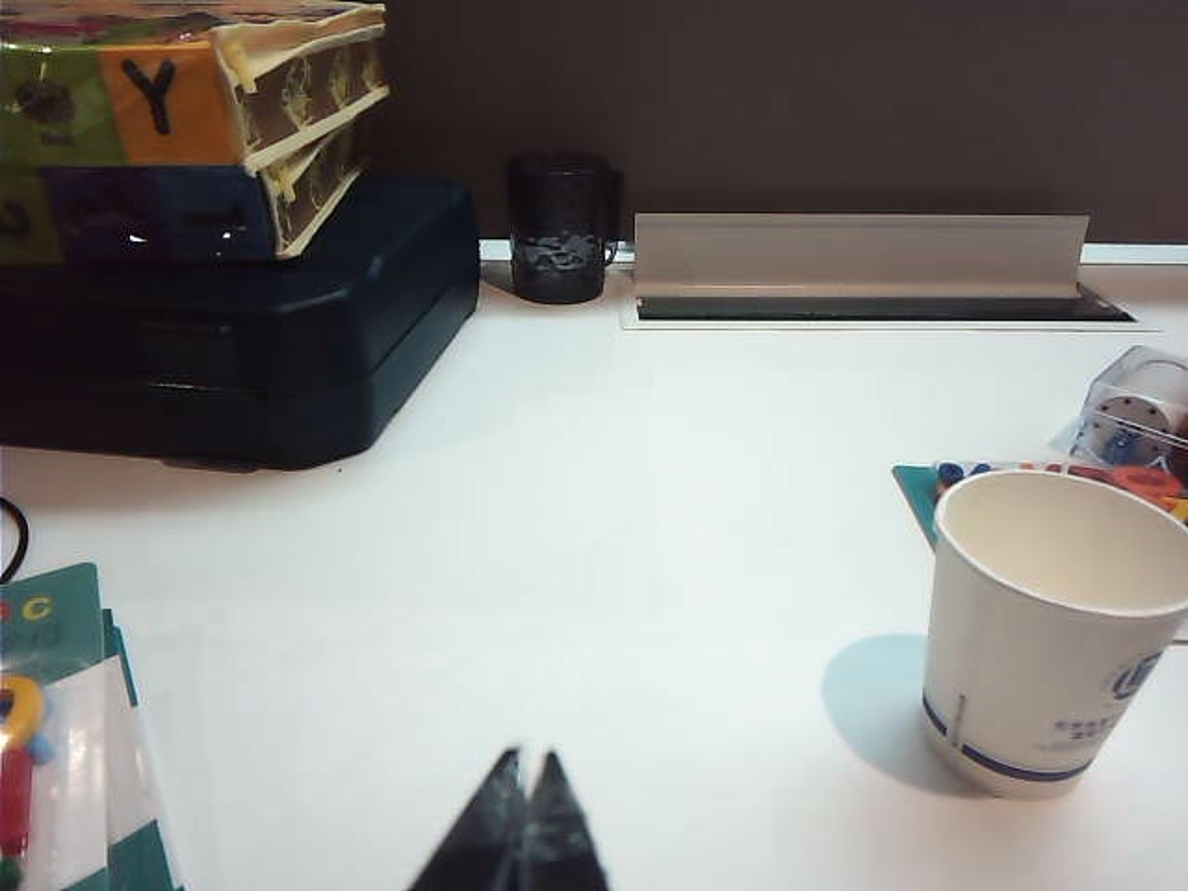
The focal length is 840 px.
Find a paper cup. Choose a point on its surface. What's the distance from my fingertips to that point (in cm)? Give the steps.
Where the fingertips would meet: at (527, 785), depth ≈ 9.5 cm
Paper cup: at (1049, 633), depth ≈ 22.9 cm
Forward = object depth - fingertip depth = 22.9 - 9.5 = 13.4 cm
Right of the fingertips ≈ 12.8 cm
Down from the fingertips ≈ 1.2 cm
Straight-line distance = √(forward² + right² + down²) = √(13.4² + 12.8² + 1.2²) = 18.6 cm
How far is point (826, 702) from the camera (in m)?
0.30
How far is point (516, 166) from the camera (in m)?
0.63
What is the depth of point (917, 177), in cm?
69.5
